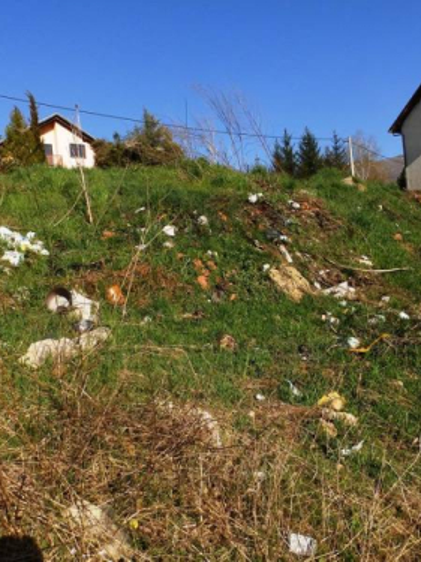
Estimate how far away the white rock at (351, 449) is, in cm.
236.5
